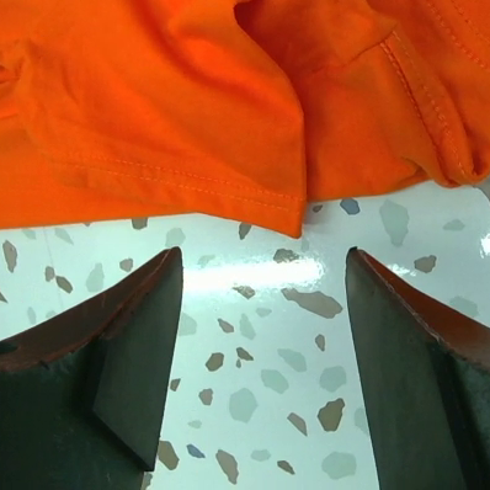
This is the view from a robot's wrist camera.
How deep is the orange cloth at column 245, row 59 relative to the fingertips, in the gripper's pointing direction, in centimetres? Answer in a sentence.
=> Along the tool axis, the orange cloth at column 245, row 59 sits beyond the tool tip by 9.3 centimetres.
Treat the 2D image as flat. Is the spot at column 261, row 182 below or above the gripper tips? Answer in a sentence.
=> The spot at column 261, row 182 appears above the gripper tips in the 2D image.
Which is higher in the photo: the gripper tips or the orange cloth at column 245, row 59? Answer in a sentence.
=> The orange cloth at column 245, row 59 is higher in the photo.
